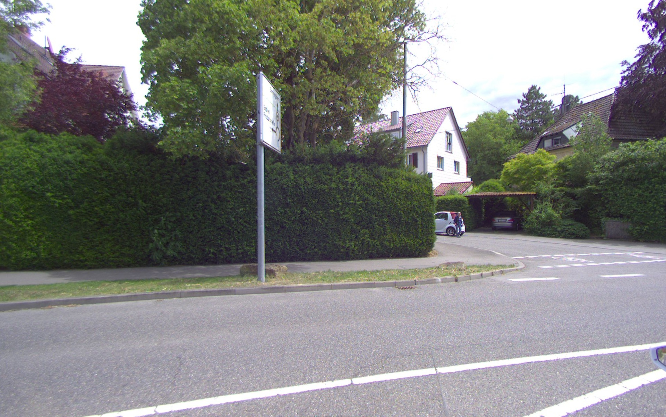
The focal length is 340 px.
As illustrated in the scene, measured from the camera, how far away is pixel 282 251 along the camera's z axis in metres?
11.3

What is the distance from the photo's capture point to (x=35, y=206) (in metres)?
9.58

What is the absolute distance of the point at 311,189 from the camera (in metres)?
11.6

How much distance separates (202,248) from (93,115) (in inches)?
225

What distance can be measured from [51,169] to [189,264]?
455cm

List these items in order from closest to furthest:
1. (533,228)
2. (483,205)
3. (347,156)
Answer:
(347,156) → (533,228) → (483,205)

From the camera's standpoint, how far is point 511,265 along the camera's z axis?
10236 millimetres

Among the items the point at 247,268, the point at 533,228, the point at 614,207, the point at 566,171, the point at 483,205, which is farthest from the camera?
the point at 483,205

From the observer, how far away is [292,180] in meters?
11.5

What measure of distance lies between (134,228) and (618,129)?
33.0 meters

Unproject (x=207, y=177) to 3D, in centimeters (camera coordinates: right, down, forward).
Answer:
(-403, -101, 1071)

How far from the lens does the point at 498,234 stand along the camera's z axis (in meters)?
21.6

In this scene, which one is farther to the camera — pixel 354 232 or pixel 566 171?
pixel 566 171

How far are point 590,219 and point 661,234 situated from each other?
11.3ft

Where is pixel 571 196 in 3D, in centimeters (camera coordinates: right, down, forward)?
(1674, -99, 2425)

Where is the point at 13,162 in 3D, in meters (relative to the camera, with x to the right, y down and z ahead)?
(-8.98, -1.31, 9.52)

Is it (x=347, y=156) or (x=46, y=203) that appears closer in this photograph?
(x=46, y=203)

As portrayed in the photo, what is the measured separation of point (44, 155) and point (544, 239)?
74.2 ft

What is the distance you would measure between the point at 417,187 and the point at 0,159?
1273cm

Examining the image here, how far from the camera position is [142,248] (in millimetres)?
10227

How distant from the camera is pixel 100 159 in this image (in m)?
9.99

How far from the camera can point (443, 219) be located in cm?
2243

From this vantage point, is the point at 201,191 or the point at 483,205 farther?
the point at 483,205
